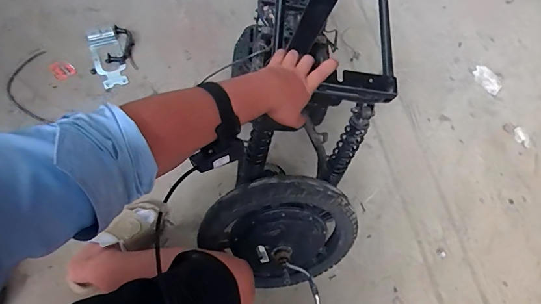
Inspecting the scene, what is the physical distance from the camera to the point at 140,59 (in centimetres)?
129.5

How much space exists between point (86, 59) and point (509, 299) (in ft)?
4.921

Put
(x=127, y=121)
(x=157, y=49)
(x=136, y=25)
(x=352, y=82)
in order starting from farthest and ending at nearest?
(x=136, y=25) > (x=157, y=49) > (x=352, y=82) > (x=127, y=121)

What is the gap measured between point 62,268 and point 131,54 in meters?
0.721

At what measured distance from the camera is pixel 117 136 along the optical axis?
0.337m

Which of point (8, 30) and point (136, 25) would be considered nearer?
point (8, 30)

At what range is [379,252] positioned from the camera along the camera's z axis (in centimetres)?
108.1

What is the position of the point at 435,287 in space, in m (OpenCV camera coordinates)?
(0.472, 0.387, 1.053)

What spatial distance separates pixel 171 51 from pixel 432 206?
40.50 inches

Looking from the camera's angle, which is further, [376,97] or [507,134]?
[507,134]

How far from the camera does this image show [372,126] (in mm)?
1255

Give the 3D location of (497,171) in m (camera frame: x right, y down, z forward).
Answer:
(0.768, 0.065, 1.251)

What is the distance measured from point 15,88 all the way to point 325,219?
1.075 meters

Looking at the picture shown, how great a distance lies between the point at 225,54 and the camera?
1.382 meters

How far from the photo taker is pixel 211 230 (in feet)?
2.637

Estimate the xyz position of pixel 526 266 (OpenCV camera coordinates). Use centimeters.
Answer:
(77.2, 34.4, 111.3)

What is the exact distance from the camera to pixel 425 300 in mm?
1038

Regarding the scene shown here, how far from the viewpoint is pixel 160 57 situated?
1314 millimetres

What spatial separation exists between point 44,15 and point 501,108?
1.623 m

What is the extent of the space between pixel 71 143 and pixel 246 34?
0.916 meters

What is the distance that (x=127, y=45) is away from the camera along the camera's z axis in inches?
49.86

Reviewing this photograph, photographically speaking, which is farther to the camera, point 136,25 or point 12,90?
point 136,25

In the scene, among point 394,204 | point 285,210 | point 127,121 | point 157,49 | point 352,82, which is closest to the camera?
point 127,121
